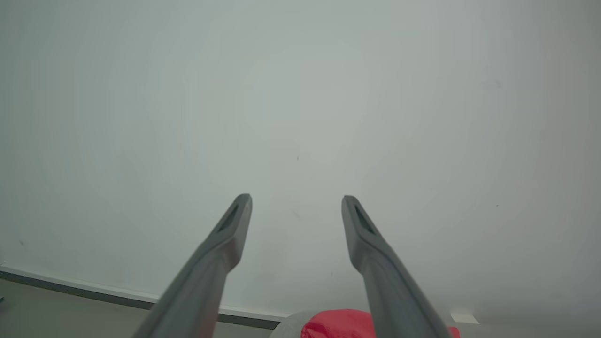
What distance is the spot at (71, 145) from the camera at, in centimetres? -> 50.5 cm, roughly.
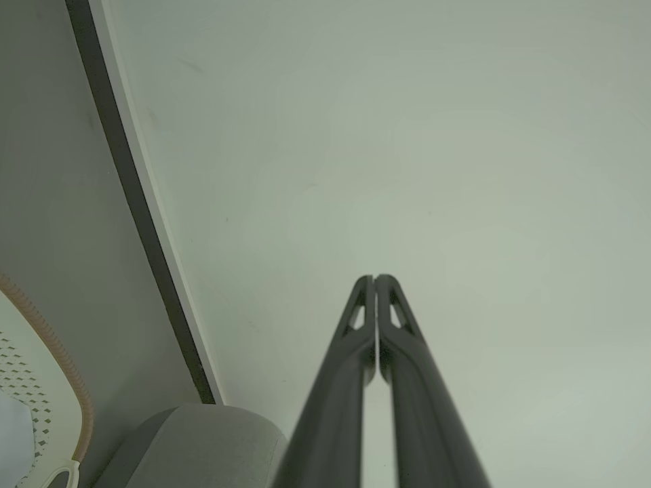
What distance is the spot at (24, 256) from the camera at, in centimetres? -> 51.4 cm, roughly.
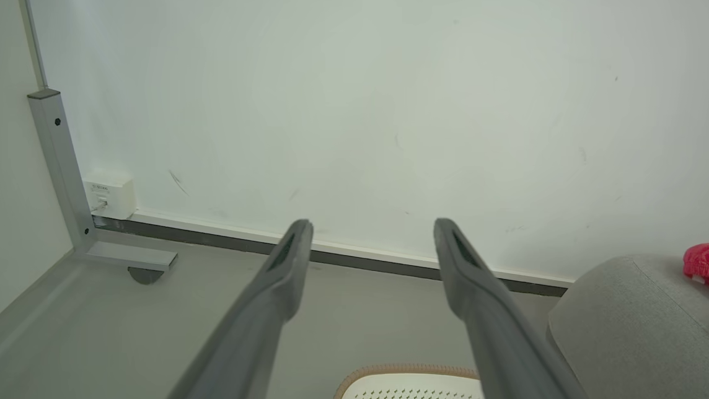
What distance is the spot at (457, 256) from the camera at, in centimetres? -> 8.8 cm, roughly.
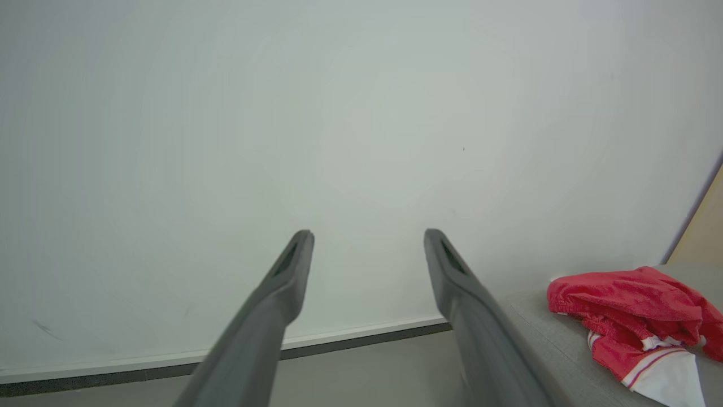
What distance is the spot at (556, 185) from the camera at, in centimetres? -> 81.7 cm, roughly.
